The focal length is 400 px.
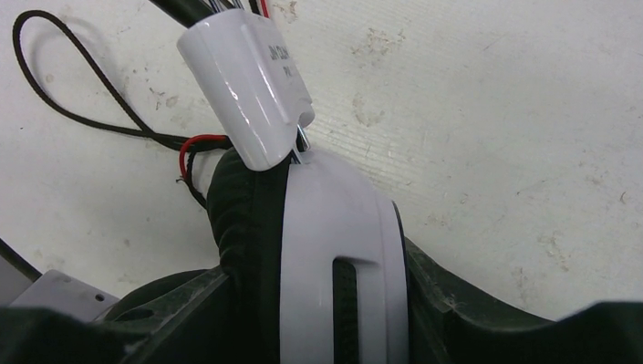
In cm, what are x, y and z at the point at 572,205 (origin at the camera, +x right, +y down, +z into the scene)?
(16.3, 1.5, 24.8)

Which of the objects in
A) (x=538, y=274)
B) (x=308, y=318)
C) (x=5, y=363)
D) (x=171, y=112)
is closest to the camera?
(x=5, y=363)

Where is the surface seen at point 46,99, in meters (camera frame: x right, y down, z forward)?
(-0.203, -0.061, 0.301)

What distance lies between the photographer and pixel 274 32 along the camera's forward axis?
100 millimetres

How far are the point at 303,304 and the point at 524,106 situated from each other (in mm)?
233

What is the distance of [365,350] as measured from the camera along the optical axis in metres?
0.086

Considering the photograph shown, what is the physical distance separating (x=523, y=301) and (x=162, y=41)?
31.0cm

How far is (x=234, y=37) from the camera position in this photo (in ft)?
0.280

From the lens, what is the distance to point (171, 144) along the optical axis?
28.7cm

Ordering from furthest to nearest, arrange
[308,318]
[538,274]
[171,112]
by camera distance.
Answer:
[171,112], [538,274], [308,318]

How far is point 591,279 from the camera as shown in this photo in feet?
0.797

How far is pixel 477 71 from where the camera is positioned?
0.263 m

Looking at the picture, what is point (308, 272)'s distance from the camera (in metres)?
0.089

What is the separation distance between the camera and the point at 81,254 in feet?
0.963

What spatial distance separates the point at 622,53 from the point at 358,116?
0.583ft

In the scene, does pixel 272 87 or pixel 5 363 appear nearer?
pixel 5 363

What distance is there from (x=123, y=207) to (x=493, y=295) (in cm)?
26.5

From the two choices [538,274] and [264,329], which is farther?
[538,274]

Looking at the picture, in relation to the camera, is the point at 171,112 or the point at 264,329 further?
the point at 171,112

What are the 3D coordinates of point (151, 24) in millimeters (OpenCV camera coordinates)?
(-124, -116, 299)

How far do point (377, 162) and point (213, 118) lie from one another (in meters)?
0.120

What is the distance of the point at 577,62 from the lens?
254 millimetres

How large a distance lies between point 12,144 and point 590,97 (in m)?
0.415
